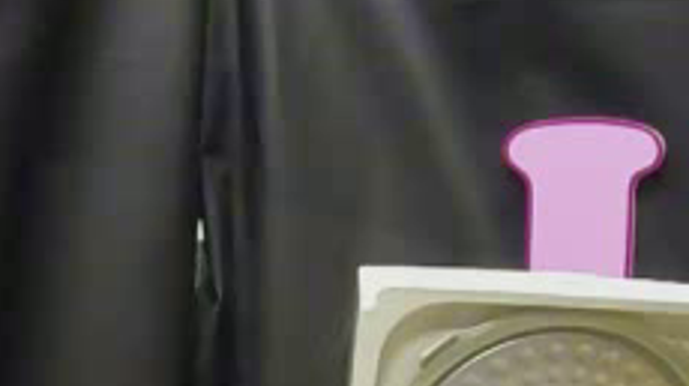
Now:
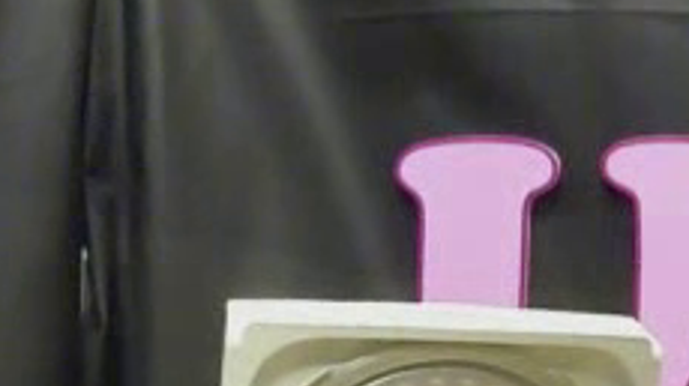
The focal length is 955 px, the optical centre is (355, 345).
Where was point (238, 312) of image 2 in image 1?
[370, 277]
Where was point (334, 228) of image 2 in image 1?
[444, 206]
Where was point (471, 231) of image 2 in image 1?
[579, 210]
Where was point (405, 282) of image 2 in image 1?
[516, 259]
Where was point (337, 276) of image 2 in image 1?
[448, 253]
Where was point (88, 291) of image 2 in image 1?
[205, 265]
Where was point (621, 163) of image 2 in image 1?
out of view
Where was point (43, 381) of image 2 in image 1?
[162, 351]
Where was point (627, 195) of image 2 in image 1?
out of view
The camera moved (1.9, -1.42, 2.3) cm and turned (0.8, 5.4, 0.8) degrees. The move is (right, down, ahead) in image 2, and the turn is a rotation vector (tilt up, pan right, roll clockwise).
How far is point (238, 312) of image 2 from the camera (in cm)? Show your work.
Same point in image 1: (370, 277)
Lens distortion: too large to triangulate
Depth by eye: about 46.1 cm
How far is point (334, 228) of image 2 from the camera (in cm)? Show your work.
Same point in image 1: (444, 206)
Lens distortion: too large to triangulate
Depth by eye: about 87.4 cm
